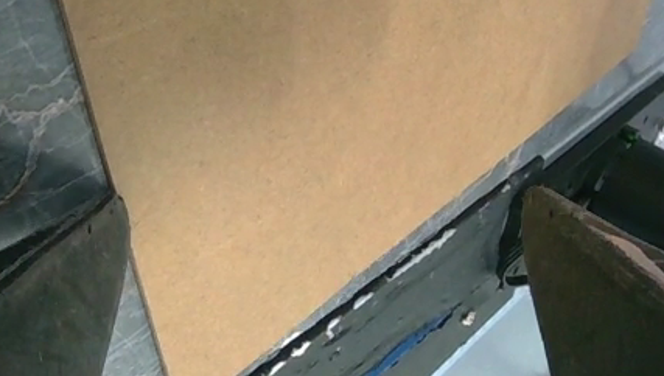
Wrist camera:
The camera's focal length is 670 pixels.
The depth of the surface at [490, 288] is 0.382 m.
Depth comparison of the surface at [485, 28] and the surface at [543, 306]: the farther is the surface at [485, 28].
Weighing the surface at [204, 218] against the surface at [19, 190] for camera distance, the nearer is the surface at [19, 190].
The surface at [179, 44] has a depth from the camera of 0.139 m.
